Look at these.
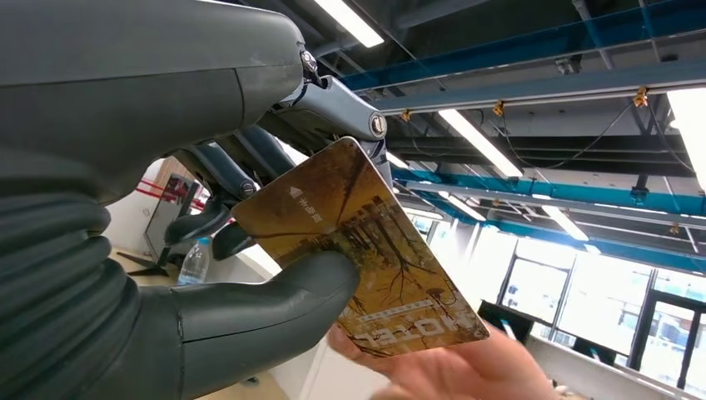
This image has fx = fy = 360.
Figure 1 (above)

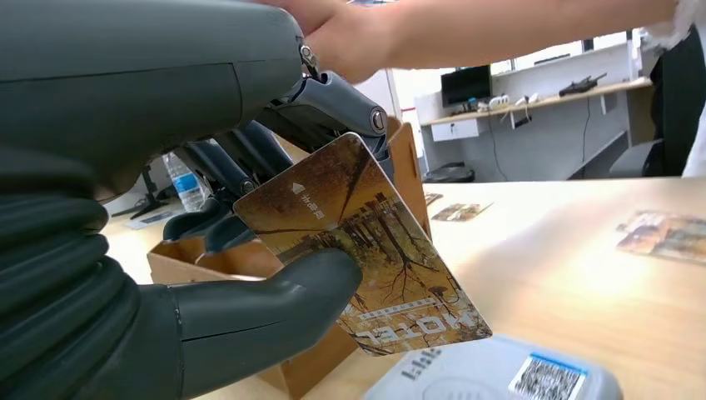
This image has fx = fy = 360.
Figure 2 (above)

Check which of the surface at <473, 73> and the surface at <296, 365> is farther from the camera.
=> the surface at <473, 73>
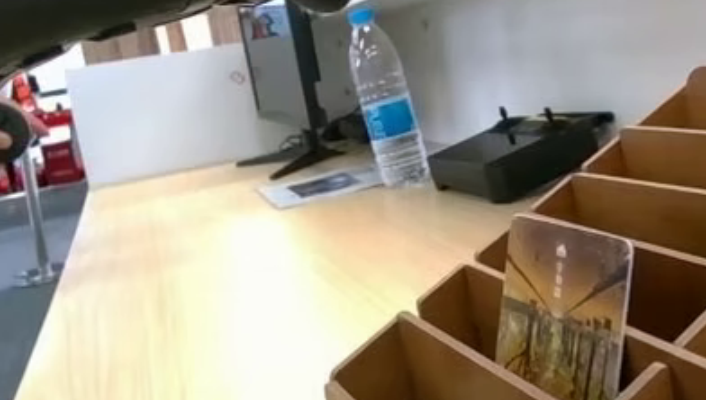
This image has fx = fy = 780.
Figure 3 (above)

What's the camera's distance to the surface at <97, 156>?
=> about 136.5 cm
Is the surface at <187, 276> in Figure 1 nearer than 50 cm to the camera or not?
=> no
